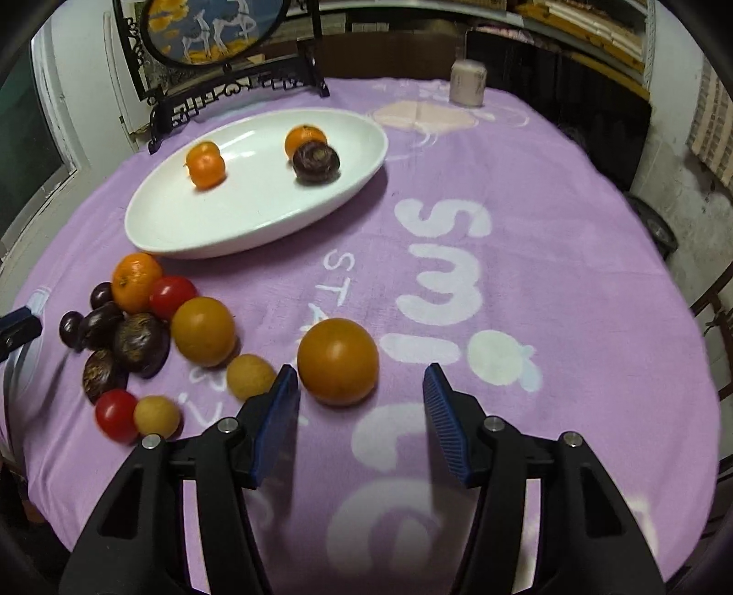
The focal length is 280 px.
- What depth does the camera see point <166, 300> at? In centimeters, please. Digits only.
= 13.8
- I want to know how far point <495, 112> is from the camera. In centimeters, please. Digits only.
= 36.8
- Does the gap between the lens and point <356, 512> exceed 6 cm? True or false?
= true
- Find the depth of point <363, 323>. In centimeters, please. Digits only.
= 15.1
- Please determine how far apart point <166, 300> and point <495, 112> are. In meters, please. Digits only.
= 0.524
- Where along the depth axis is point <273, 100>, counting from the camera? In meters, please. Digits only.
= 0.478
